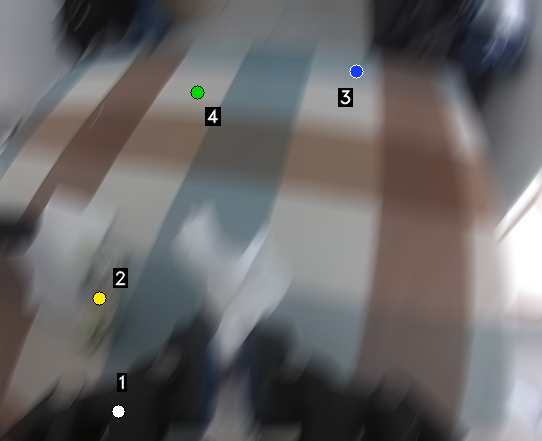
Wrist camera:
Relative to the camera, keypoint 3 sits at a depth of 26.4 cm.
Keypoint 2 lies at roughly 16.1 cm from the camera.
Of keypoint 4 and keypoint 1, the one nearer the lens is keypoint 1.
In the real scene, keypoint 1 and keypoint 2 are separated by 12.3 cm, point to point.
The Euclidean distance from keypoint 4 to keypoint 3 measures 14.5 cm.
